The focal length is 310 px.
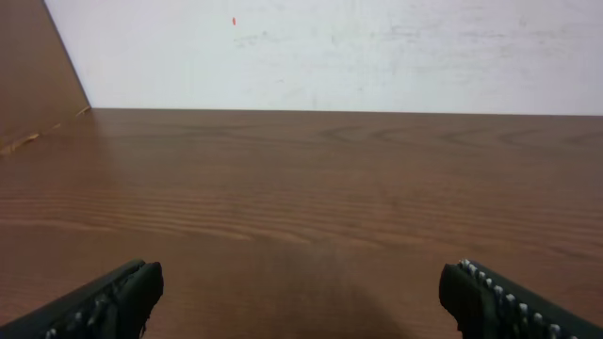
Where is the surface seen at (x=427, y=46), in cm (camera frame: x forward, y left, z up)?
(49.6, -20.1, 20.1)

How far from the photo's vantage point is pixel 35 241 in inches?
12.72

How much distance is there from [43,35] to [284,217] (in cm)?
54.6

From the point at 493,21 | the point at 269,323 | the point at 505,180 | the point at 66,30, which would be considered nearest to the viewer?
the point at 269,323

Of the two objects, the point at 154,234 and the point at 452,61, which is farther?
the point at 452,61

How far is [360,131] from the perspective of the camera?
50.8 cm

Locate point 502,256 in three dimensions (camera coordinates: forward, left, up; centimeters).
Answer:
(29.4, -19.3, -8.4)

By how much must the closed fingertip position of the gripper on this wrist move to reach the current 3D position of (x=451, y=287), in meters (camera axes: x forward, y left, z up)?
(0.001, -0.048, -0.004)

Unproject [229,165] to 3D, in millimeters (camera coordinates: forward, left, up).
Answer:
(439, 107, 7)

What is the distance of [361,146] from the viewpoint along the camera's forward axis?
46.8 cm

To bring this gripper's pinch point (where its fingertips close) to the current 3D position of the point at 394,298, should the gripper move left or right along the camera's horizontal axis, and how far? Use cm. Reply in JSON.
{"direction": "right", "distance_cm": 7.8}

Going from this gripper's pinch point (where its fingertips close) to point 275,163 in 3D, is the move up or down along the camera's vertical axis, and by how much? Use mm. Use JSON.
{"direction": "up", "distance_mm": 43}

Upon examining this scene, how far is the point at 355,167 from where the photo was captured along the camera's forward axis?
42.3cm

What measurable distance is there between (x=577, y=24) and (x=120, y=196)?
2.302 feet

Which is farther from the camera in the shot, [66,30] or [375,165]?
[66,30]

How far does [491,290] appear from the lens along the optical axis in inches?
3.04

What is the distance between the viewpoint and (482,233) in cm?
31.8

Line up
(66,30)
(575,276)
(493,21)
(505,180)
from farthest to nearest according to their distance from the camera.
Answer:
(66,30) > (493,21) > (505,180) > (575,276)

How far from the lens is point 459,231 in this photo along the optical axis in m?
0.321

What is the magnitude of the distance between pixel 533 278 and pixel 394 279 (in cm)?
12.6

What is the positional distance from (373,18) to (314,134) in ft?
0.673

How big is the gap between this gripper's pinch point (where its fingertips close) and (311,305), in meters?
0.181

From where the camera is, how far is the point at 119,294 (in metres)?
0.079

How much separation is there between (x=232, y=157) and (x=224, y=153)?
0.020 m

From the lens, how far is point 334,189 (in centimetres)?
38.3

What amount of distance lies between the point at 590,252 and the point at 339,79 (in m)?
0.402
